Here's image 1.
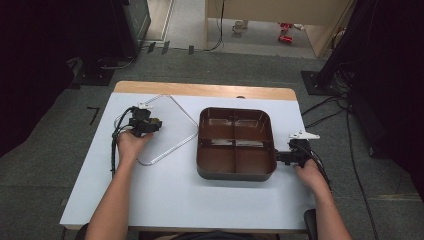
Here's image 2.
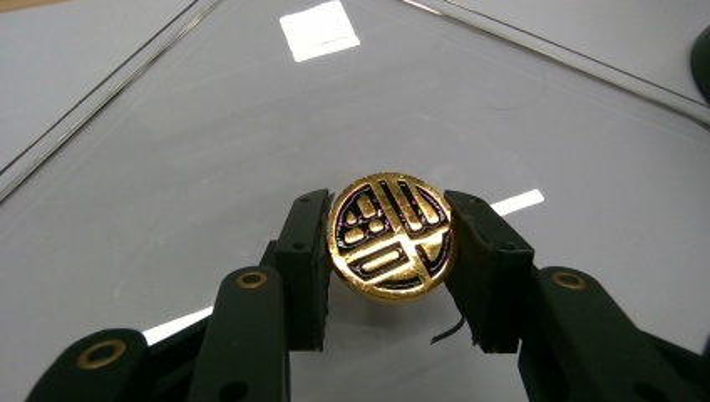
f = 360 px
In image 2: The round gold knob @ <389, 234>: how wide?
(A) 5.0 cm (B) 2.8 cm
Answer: B
